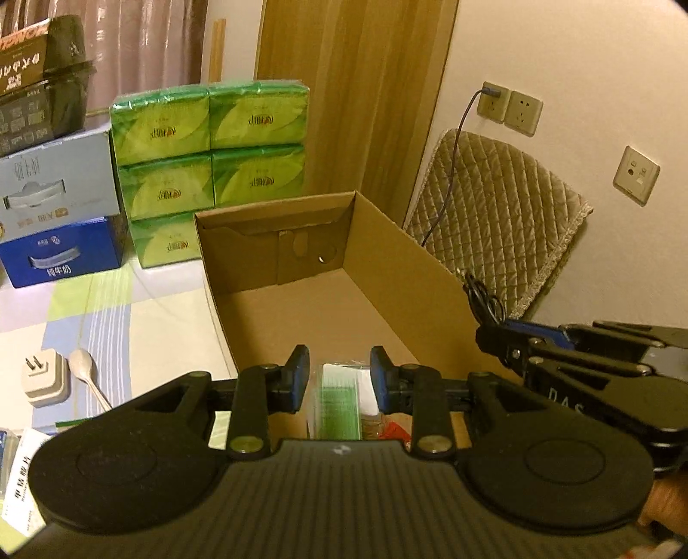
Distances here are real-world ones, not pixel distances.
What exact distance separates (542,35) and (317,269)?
0.70m

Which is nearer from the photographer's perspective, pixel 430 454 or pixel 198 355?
pixel 430 454

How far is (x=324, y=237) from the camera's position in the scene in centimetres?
42.8

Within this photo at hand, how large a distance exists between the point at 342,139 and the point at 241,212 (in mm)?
450

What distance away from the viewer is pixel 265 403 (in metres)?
0.08

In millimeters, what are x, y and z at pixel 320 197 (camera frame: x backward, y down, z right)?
(-385, -94, -25)

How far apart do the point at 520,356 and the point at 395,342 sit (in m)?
0.24

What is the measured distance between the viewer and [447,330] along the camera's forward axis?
315mm

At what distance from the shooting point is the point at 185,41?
2.973 ft

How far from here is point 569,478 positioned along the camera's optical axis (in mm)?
40

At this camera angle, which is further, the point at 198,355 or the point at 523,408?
the point at 198,355

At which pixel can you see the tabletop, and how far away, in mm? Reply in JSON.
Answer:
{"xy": [164, 309], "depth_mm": 370}

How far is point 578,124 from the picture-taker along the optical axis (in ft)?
1.53

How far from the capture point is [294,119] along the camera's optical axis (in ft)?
1.28

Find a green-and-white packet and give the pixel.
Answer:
(340, 406)

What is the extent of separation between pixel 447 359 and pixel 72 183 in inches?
20.40

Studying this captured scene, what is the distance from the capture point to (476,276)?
705 mm

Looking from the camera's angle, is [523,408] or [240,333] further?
[240,333]

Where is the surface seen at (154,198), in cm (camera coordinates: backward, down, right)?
(-36.8, -10.1, -25.0)
